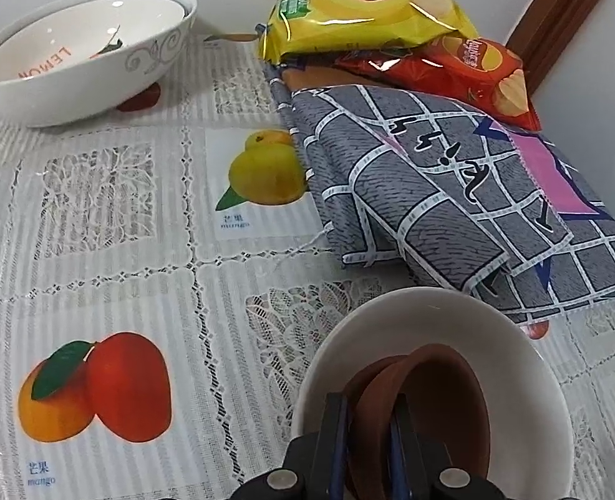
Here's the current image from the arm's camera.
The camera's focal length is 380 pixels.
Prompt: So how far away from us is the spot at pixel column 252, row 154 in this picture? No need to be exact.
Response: 25 cm

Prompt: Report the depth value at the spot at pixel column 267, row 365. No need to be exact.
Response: 18 cm

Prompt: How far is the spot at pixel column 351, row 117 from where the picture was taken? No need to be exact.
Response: 22 cm

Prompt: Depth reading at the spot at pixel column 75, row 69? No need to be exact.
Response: 18 cm

